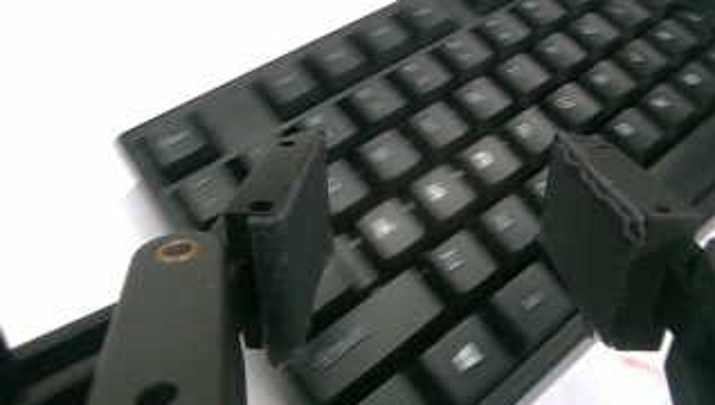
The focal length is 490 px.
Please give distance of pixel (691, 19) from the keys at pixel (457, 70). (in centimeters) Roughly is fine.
Somewhere around 10 cm.
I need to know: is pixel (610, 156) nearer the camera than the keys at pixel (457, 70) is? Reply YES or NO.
YES
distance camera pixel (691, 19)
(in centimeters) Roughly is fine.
Approximately 18 cm.
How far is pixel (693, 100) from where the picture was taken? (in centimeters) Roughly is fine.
Somewhere near 16 cm.
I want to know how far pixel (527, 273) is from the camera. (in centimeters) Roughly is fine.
It's roughly 13 cm from the lens.
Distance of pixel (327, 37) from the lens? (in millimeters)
Estimated at 172 mm.
